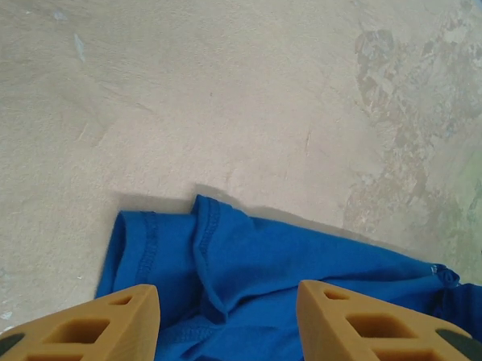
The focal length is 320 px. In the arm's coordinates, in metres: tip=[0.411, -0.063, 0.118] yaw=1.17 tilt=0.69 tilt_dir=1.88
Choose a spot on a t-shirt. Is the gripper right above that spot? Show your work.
T-shirt: pixel (290, 263)
Spot straight below the gripper: (137, 239)
Offset right in the image: about 0.111 m
Offset up in the image: about -0.030 m
Image right, in the arm's axes = (cos(yaw), sin(yaw)) = (cos(1.17), sin(1.17)) = (0.390, 0.921)
Image up, in the arm's axes = (-sin(yaw), cos(yaw)) = (-0.921, 0.390)
Move = offset right * image right + offset up * image up = 0.111 * (0.390, 0.921) + (-0.030) * (-0.921, 0.390) = (0.071, 0.091) m
Goal = tip + move = (0.411, -0.063) + (0.071, 0.091) = (0.482, 0.028) m
Length of the move = sqrt(0.071^2 + 0.091^2) = 0.115 m
Lined up (within 0.02 m)? 0.115 >= 0.02, so no
